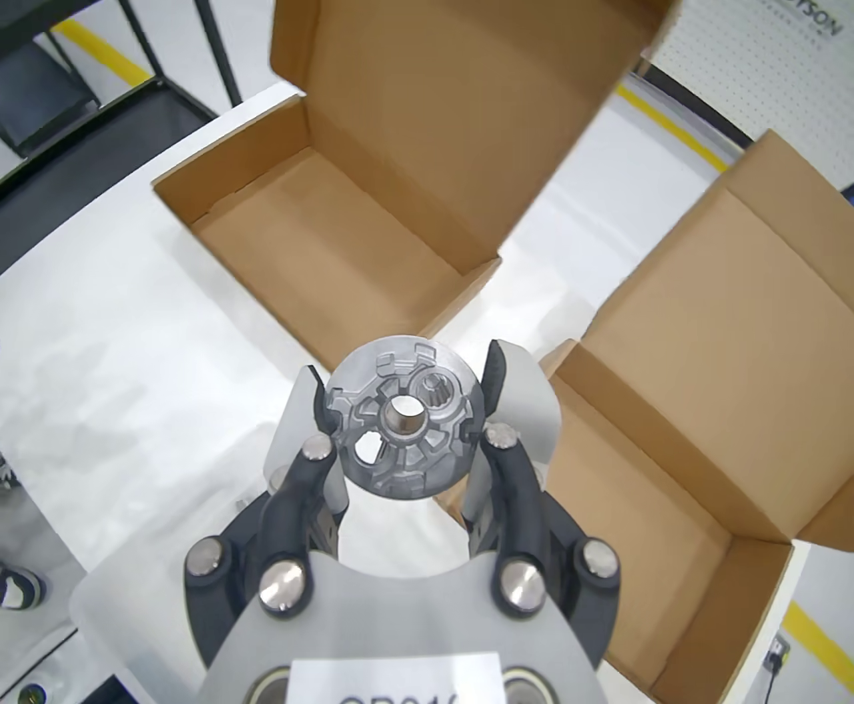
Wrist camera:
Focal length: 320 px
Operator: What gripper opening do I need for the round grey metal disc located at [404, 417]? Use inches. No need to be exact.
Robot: Approximately 2in
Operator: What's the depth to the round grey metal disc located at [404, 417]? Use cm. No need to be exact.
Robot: Approximately 10cm
